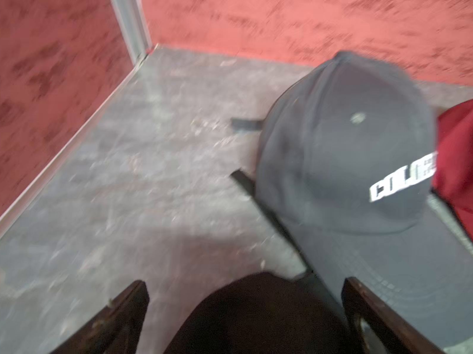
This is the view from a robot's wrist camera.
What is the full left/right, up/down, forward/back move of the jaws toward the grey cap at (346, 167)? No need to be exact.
78 mm right; 24 mm up; 77 mm forward
